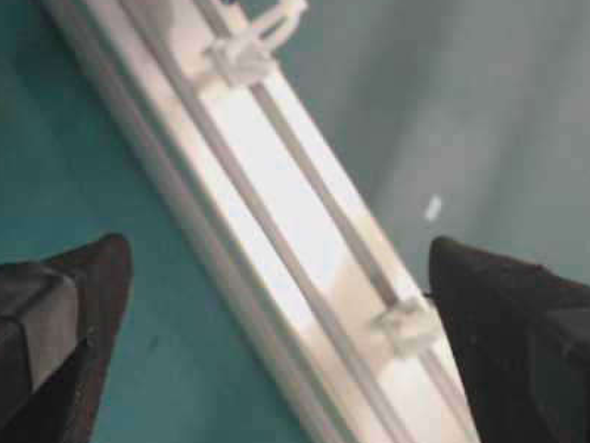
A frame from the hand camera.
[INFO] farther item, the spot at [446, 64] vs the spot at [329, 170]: spot at [446, 64]
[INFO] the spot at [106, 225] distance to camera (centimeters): 34.3
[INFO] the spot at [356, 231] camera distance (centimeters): 35.2
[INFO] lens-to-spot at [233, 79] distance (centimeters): 34.9
